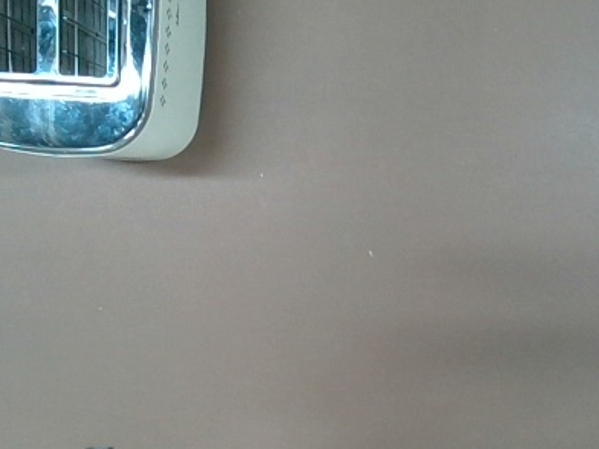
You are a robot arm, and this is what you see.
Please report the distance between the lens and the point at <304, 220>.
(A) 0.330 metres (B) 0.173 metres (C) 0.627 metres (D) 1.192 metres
C

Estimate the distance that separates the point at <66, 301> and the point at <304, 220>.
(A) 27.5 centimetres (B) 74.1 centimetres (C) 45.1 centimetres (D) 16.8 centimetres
A

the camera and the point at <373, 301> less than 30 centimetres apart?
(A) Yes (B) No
B

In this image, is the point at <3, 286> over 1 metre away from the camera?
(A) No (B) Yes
A

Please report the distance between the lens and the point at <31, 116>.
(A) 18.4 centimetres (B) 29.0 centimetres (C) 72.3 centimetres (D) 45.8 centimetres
D

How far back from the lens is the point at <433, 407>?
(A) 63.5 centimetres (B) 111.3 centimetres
A

